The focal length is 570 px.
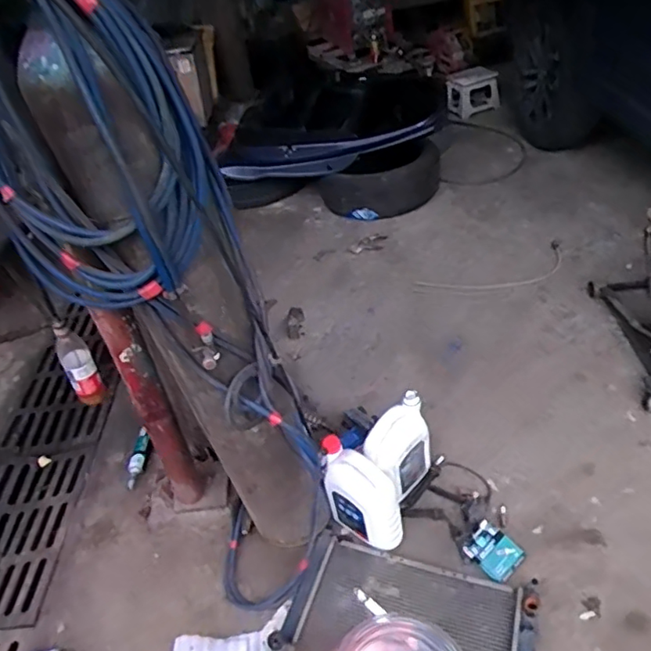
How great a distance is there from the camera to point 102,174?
833mm

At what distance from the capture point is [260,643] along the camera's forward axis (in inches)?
52.96

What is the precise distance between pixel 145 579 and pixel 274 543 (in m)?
0.370

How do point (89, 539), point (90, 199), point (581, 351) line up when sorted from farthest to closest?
1. point (581, 351)
2. point (89, 539)
3. point (90, 199)

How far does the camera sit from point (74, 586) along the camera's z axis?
157.5 cm

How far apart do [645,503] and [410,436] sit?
2.048 ft

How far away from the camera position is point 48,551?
1.670 meters

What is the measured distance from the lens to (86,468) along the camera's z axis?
1.897 metres

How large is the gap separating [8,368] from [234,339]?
148.0 centimetres

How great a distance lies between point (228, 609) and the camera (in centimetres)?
142.7

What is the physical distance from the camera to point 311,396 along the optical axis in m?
1.870

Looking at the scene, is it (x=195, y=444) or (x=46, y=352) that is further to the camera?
(x=46, y=352)

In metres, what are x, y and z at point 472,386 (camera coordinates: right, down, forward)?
(0.482, 0.202, 1.868)

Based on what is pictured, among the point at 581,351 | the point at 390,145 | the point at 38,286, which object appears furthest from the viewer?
the point at 390,145

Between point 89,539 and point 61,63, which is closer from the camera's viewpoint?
point 61,63

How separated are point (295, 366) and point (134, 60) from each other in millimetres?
1380

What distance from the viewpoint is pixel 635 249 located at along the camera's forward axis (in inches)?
88.88

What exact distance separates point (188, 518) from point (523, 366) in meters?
1.163

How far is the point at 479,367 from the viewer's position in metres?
1.927

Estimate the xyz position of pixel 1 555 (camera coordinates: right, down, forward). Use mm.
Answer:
(-965, 688, 1698)

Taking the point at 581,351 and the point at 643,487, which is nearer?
the point at 643,487

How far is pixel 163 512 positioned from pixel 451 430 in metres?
0.869

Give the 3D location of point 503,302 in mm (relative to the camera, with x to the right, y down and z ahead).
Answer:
(680, -88, 2173)
